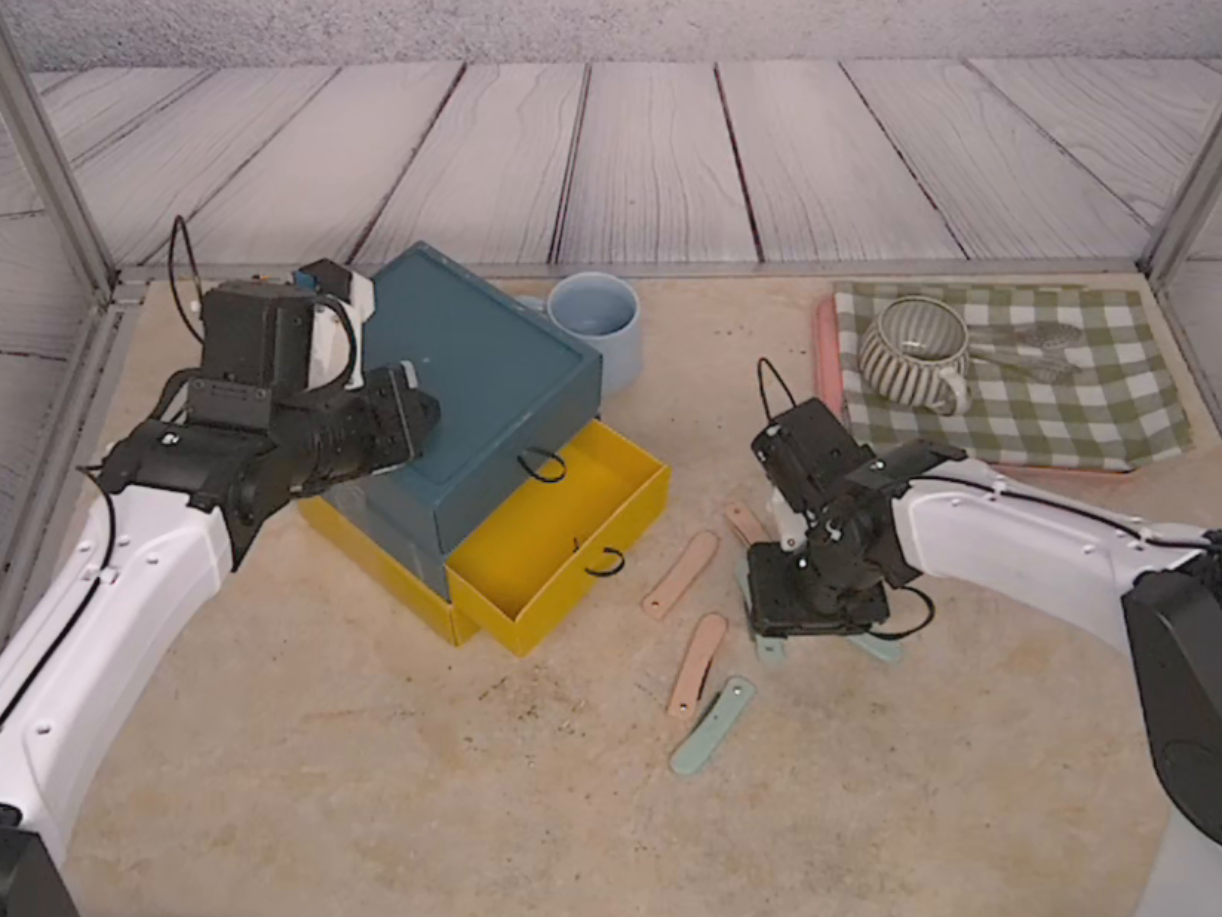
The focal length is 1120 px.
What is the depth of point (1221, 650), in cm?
49.1
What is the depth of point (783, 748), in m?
0.89
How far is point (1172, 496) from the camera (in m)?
1.05
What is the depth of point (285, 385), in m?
0.65
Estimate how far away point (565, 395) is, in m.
0.84
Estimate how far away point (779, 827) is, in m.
0.85
